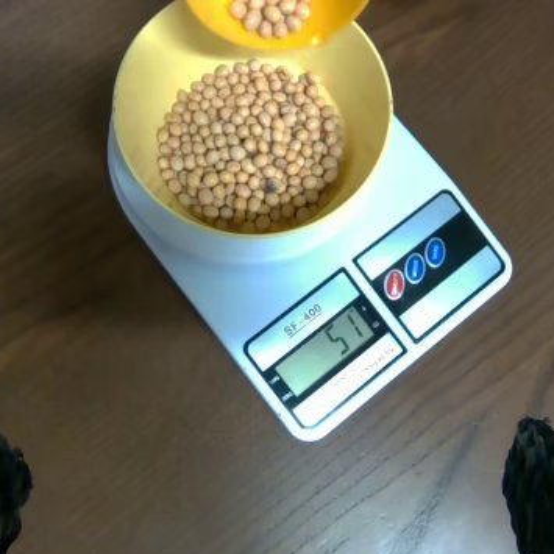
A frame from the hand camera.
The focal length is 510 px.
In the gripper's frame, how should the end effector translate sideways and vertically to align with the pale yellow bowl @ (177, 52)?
Left: 4.2 centimetres, then up: 6.5 centimetres.
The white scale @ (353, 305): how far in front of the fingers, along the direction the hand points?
About 16.2 centimetres.
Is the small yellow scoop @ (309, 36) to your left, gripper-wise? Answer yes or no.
No.
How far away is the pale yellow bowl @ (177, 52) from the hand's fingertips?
About 20.7 centimetres.
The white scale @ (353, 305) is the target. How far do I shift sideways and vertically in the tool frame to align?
Right: 4.6 centimetres, then down: 5.5 centimetres.
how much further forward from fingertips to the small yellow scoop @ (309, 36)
About 18.3 centimetres.
